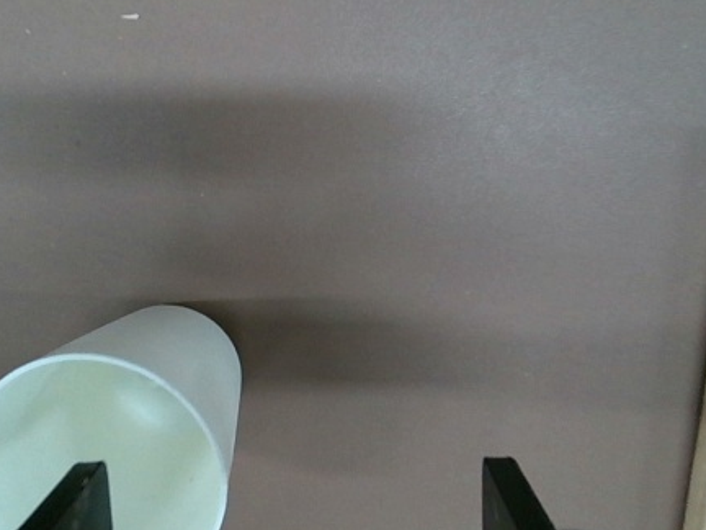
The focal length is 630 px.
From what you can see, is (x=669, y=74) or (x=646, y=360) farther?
(x=646, y=360)

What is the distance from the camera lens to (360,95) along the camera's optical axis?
230 mm

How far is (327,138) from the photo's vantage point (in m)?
0.234

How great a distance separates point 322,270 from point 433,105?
0.075 metres

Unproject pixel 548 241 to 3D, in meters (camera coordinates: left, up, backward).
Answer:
(-0.074, 0.009, -0.242)

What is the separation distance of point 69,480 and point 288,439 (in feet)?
0.431

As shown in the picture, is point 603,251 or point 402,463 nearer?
point 603,251

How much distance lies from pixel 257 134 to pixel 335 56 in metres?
0.041

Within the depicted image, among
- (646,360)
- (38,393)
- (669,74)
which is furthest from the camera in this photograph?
(646,360)

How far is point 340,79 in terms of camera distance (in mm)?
229

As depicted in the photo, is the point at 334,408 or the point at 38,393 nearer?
the point at 38,393

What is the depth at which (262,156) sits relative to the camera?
235 millimetres

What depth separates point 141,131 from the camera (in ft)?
0.767

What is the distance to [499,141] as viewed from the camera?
234 mm

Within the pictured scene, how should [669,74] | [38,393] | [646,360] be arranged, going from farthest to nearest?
[646,360]
[669,74]
[38,393]

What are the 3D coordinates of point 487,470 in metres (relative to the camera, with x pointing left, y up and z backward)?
(-0.030, -0.045, -0.142)

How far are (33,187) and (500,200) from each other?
179 millimetres

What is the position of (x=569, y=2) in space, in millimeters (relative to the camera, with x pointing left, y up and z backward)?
(-77, 93, -222)

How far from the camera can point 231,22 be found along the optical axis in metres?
0.225

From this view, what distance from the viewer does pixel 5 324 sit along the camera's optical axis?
0.251 metres

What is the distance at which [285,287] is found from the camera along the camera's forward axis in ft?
0.810

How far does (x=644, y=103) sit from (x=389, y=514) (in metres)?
0.191

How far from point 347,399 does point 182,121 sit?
126 mm
